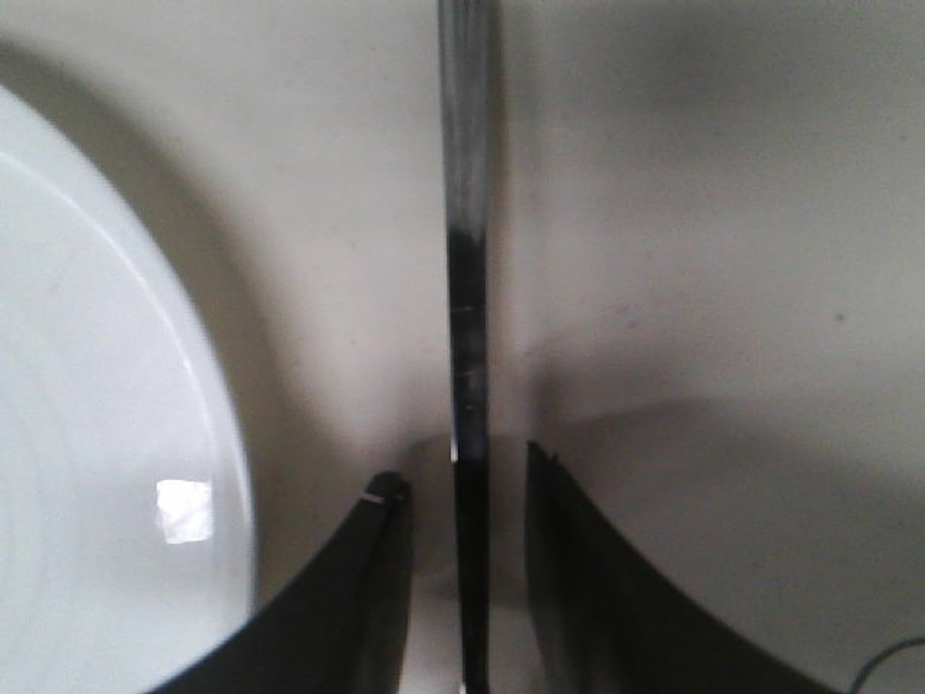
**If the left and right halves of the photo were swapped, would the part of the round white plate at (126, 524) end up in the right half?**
Yes

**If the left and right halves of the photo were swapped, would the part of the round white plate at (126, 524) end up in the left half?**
No

